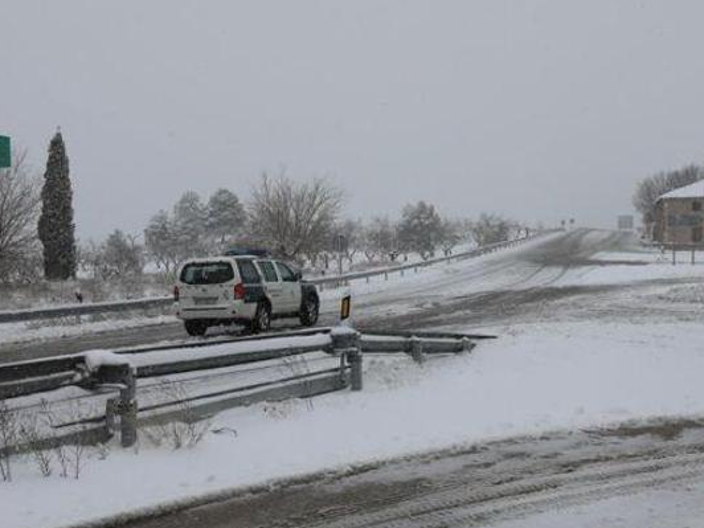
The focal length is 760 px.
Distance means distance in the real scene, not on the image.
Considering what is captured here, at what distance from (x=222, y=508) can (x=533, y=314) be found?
16606 millimetres

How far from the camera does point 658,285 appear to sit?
3069 centimetres

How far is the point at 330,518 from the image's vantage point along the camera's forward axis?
5.72 m

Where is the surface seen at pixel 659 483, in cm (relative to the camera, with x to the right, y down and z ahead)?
(269, 192, 658)

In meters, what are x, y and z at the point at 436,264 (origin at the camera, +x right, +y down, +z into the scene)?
(4.98, 0.01, 45.08)

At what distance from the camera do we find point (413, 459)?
24.3ft

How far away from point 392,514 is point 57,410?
3.71 metres

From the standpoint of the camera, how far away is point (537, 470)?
7048 millimetres

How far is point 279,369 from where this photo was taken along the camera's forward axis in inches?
402

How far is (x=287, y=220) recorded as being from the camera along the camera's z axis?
37.9 meters

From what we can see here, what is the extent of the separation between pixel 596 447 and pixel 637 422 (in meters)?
1.47

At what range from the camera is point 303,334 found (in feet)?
32.7

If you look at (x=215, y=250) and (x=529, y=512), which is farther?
(x=215, y=250)

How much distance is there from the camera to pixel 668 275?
35.5 metres

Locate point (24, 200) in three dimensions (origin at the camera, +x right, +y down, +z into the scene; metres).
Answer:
(-14.29, -2.76, 33.70)

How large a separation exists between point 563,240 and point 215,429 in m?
73.1

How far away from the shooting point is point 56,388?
6859 mm

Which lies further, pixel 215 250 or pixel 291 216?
pixel 215 250

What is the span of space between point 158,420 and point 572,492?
12.9 feet

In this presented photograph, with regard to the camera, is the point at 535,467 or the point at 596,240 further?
the point at 596,240

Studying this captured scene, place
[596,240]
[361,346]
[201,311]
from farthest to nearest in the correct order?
[596,240]
[201,311]
[361,346]

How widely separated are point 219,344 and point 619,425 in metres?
4.77

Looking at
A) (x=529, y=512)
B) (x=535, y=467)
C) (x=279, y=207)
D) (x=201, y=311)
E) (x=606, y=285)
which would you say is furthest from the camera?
(x=279, y=207)
